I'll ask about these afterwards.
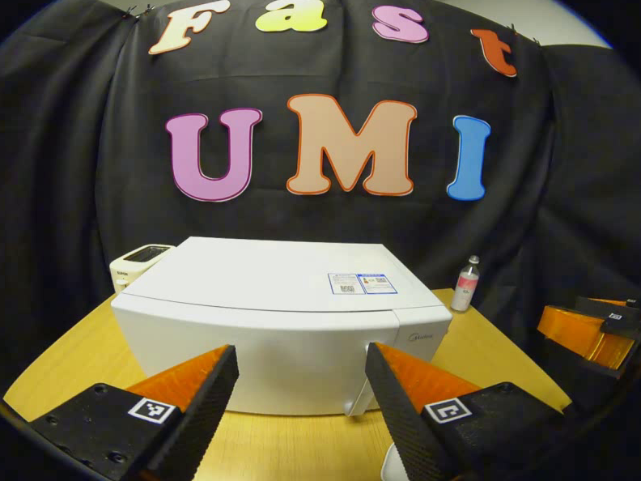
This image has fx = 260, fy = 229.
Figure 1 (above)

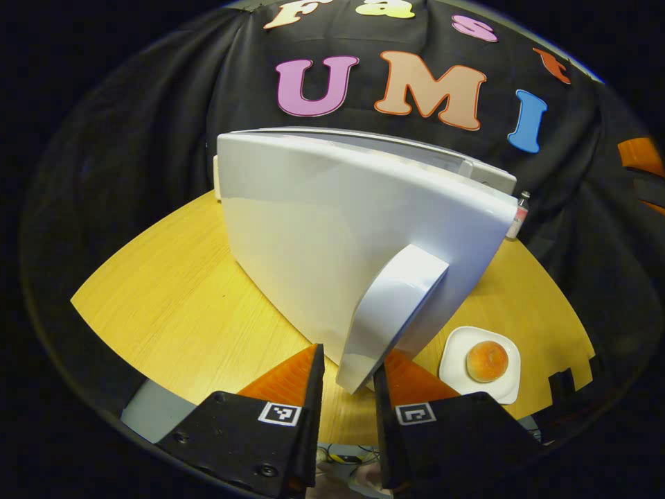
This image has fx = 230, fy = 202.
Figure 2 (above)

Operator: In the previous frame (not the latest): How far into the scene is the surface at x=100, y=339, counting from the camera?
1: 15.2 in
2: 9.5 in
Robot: 1
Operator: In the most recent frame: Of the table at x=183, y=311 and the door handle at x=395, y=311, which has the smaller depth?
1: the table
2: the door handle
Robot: 2
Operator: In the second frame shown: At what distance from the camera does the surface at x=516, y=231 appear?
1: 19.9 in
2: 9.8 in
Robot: 1
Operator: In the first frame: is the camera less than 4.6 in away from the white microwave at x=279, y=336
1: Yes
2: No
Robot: 2
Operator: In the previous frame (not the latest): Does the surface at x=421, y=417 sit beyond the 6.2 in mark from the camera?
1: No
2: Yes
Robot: 1
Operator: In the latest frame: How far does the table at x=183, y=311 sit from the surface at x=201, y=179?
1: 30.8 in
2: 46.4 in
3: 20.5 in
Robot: 1
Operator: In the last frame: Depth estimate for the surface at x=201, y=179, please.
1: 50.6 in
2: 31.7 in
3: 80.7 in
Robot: 2
